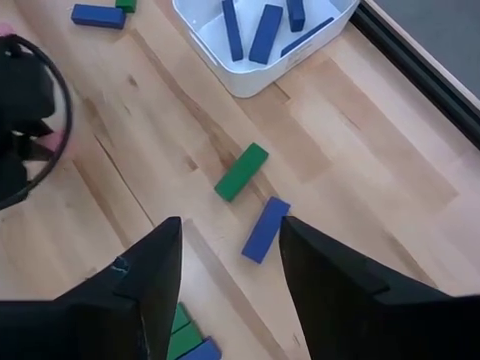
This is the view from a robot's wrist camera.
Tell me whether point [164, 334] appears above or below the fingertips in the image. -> Below.
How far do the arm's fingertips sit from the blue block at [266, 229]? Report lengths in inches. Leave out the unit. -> 10.5
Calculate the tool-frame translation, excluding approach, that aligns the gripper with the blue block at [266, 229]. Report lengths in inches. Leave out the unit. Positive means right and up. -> (2.2, -5.0)
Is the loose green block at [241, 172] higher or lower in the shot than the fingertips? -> Higher.
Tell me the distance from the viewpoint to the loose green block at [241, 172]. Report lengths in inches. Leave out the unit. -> 15.1
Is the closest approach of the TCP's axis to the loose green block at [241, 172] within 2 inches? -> No.
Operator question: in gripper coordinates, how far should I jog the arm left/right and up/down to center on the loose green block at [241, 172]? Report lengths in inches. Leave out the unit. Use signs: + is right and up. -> (1.1, -2.9)
